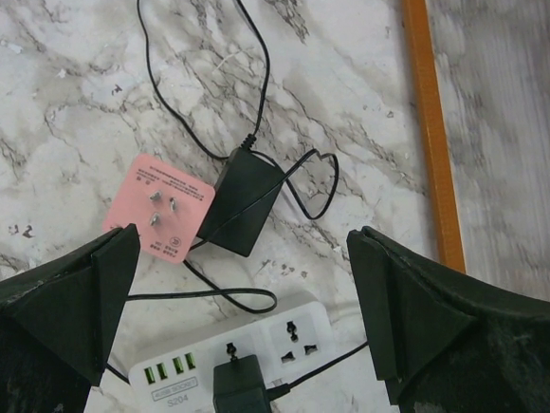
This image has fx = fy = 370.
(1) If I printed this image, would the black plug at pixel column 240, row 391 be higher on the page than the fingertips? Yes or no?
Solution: No.
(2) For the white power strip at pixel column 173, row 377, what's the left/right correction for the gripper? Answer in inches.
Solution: 2.3 inches left.
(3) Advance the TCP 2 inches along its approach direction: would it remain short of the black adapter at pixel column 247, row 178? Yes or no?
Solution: Yes.
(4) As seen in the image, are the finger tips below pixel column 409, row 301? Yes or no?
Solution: No.
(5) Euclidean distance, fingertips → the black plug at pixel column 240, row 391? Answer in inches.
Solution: 5.6 inches.
